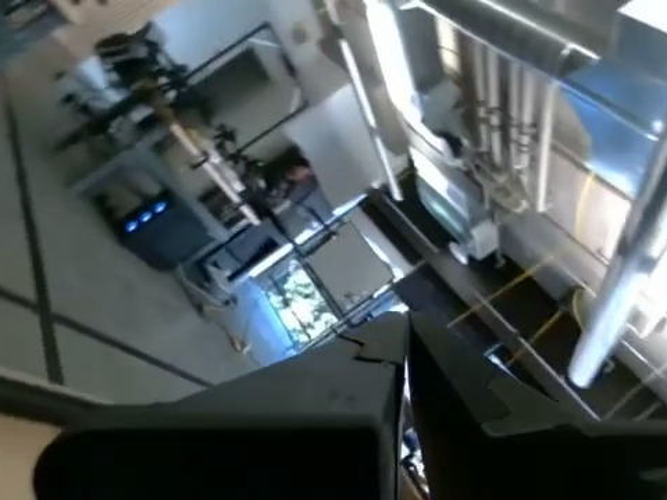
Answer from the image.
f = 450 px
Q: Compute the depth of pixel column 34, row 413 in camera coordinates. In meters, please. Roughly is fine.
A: about 0.37 meters
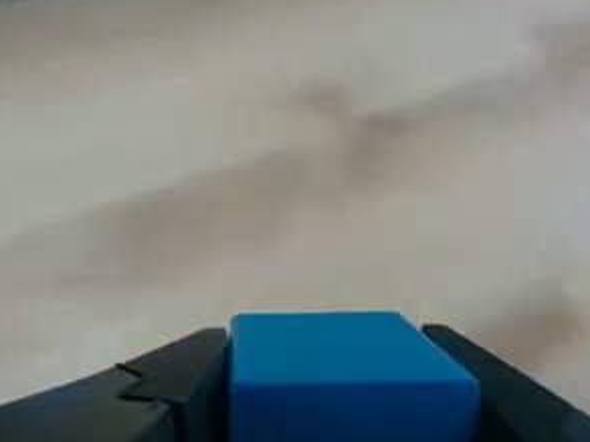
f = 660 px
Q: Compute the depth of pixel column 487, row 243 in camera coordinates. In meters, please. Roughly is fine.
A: about 0.30 meters
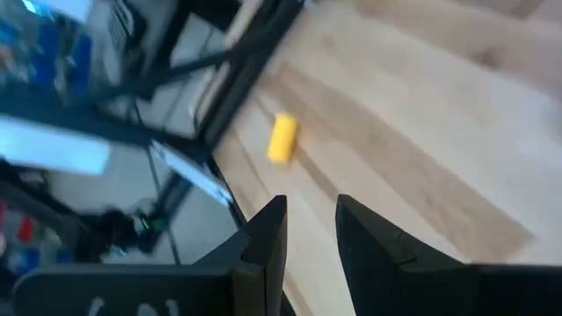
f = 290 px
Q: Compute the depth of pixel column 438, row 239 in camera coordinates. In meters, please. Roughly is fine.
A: about 0.24 meters
